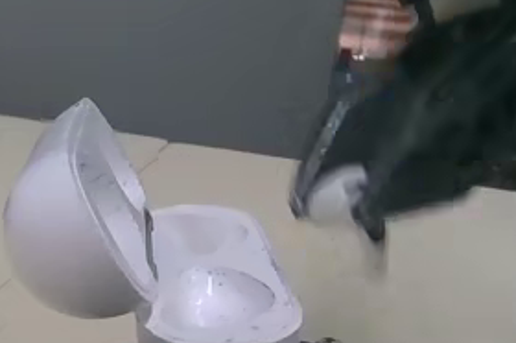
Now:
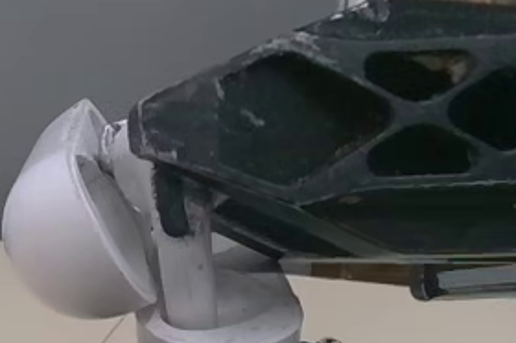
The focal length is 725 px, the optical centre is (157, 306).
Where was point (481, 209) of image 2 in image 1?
moved
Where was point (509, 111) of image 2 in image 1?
moved
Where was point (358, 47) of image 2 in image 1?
moved
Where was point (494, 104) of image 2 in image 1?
moved
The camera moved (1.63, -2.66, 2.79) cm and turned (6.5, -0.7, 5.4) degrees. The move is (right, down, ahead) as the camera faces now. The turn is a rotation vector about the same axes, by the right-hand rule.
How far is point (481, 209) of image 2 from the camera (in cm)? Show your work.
In image 1: it moved, so can't triangulate
Depth by eye ≈ 7.2 cm
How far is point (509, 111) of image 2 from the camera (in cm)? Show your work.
In image 1: it moved, so can't triangulate
Depth by eye ≈ 7.0 cm
